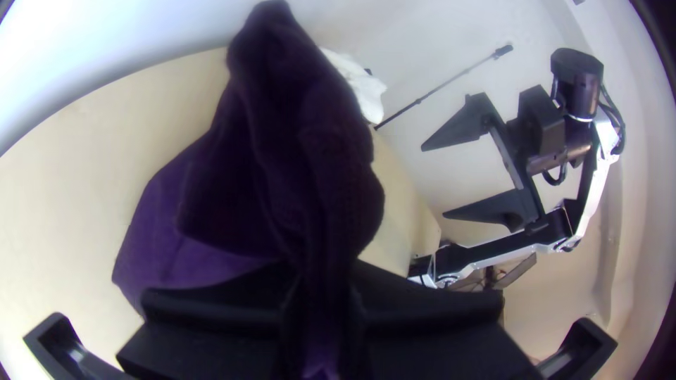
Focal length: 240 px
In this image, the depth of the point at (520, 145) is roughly 17.0 centimeters.
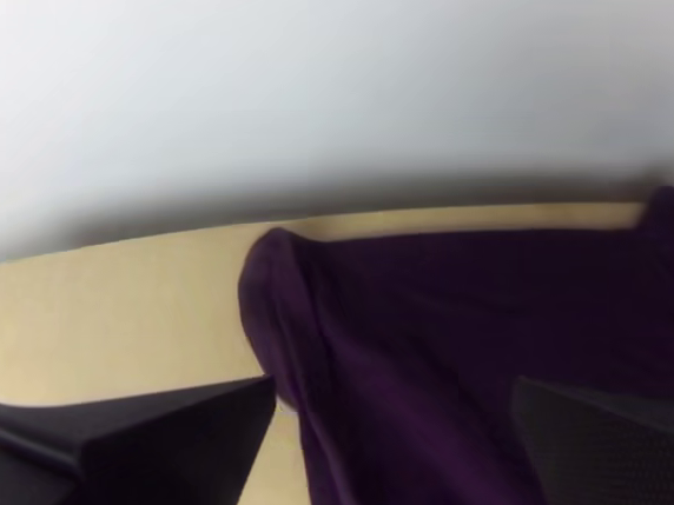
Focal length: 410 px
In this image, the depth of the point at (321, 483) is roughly 21.8 centimeters.
